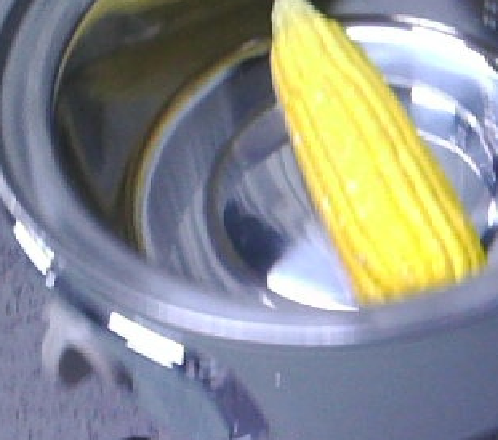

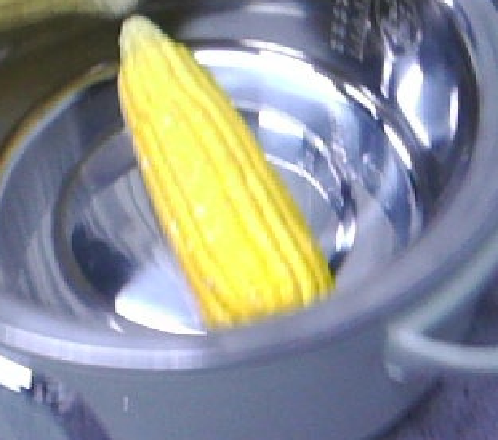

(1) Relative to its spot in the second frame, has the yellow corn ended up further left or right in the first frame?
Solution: right
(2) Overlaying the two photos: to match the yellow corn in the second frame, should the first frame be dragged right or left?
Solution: left
